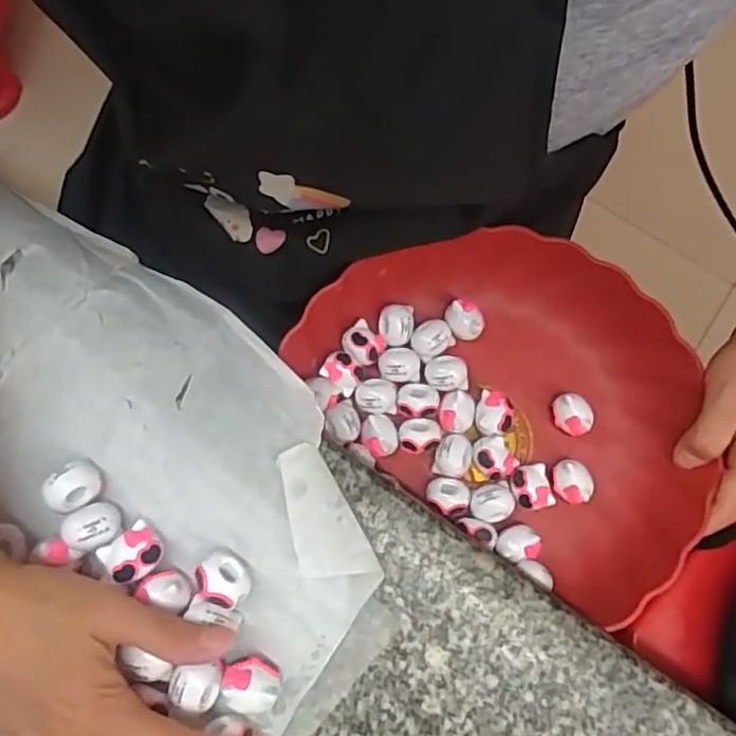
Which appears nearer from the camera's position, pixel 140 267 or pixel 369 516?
pixel 369 516

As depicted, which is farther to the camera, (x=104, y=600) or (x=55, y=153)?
(x=55, y=153)

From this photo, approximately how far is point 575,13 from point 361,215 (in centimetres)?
15.7

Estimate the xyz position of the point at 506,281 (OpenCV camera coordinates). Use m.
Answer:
(0.088, -0.055, 0.397)

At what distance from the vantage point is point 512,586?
0.984 feet

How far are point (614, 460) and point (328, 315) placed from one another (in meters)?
0.194

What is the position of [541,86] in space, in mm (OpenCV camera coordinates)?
(63, -102, 226)

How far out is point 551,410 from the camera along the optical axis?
1.290 feet

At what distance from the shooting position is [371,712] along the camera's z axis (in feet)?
0.949

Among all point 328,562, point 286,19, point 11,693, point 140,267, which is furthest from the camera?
point 140,267

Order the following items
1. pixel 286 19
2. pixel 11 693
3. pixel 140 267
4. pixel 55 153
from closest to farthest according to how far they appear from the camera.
pixel 286 19
pixel 11 693
pixel 140 267
pixel 55 153

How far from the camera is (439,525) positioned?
0.306m

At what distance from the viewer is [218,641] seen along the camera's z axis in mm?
264

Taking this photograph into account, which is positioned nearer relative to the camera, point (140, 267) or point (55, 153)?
point (140, 267)

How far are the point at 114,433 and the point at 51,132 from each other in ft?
3.929

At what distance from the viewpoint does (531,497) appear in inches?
14.47

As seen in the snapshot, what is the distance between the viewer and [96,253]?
34.2cm

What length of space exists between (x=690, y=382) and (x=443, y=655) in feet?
0.683

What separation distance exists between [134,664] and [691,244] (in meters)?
1.212

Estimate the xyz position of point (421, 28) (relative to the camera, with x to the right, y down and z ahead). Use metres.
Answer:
(0.018, -0.116, 0.214)

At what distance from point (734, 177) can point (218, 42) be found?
1.196 metres

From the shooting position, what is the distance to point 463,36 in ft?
0.700

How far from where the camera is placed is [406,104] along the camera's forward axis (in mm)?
236
